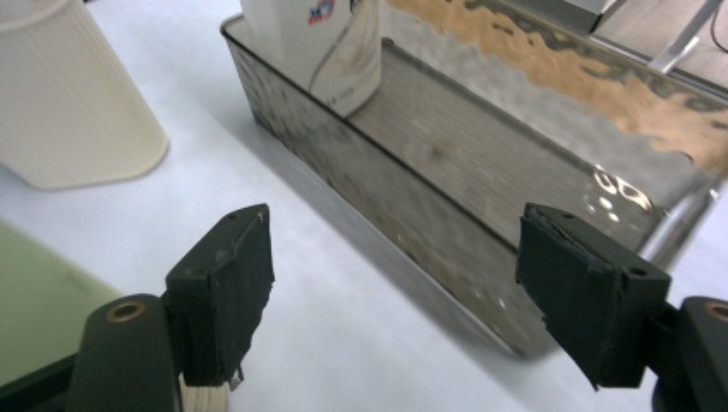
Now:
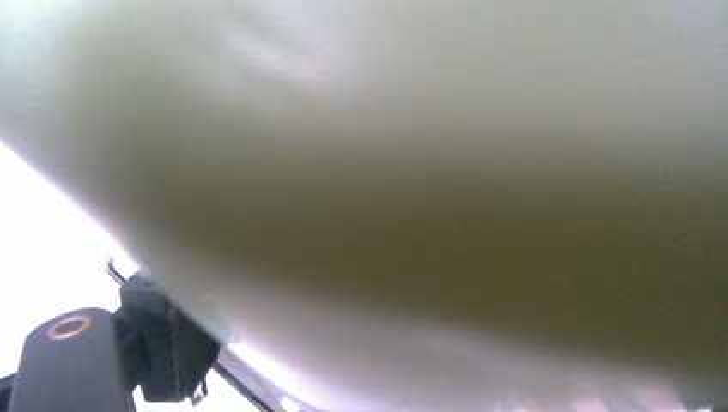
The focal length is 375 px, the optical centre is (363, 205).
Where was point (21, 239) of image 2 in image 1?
[149, 60]
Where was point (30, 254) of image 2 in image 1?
[155, 71]
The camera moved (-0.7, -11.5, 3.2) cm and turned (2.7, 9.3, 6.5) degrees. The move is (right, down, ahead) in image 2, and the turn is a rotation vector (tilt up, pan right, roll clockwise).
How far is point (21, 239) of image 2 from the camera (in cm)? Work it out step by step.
In image 1: (149, 60)
Lens distortion: small
With the camera's turn undone = (149, 60) rotated by (-2.7, -9.3, -6.5) degrees = (47, 95)
Disparity in y = 95 - 239 = -144 px
Pixels from centre = 95 - 205 = -110 px
Depth = (focal length * move down - pixels from centre * move ahead) / disparity = (375 * (-11.5) - (-110) * 3.2) / (-144) = (-4312.5 - (-352)) / (-144) = -3960.5 / (-144) = 27.5 cm
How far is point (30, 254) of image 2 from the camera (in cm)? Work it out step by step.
In image 1: (155, 71)
Lens distortion: small
With the camera's turn undone = (155, 71) rotated by (-2.7, -9.3, -6.5) degrees = (56, 107)
Disparity in y = 107 - 254 = -147 px
Pixels from centre = 107 - 205 = -98 px
Depth = (focal length * move down - pixels from centre * move ahead) / disparity = (375 * (-11.5) - (-98) * 3.2) / (-147) = (-4312.5 - (-313.6)) / (-147) = -3998.9 / (-147) = 27.2 cm
